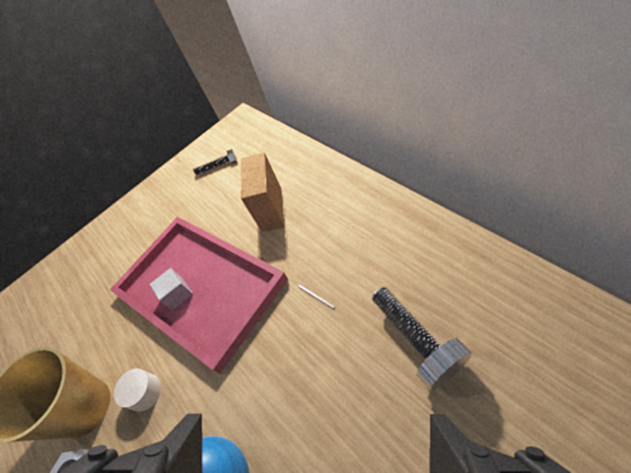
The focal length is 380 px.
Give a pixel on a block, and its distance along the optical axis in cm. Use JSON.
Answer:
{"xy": [171, 289], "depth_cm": 42.6}

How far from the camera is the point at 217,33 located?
95.33 inches

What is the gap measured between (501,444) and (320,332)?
0.181m

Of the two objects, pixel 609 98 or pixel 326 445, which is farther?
pixel 326 445

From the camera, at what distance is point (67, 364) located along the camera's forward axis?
354mm

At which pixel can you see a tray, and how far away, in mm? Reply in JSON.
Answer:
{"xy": [213, 285], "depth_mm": 452}

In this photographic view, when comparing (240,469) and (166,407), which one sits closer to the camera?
(240,469)

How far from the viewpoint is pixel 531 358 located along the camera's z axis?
0.331 m

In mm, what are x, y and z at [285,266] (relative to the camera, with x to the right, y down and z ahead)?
(-36, 36, 446)

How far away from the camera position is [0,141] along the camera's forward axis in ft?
1.986

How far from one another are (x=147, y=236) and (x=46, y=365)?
201 millimetres

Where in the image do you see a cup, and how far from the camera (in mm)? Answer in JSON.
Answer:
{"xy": [37, 392], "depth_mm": 387}

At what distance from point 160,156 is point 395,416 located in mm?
706

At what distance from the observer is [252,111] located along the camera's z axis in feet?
2.089

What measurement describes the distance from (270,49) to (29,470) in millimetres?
597

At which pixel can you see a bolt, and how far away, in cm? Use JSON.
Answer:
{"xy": [419, 338], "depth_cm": 33.2}

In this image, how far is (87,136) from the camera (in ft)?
2.262

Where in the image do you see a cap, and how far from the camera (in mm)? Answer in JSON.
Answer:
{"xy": [137, 390], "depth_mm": 376}

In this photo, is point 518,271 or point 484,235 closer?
point 518,271

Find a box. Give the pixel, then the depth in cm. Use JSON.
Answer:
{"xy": [261, 192], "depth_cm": 42.6}

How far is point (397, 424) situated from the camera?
327 mm

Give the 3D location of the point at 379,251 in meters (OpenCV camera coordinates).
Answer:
(0.072, 0.017, 0.427)

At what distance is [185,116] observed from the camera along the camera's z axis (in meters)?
0.802
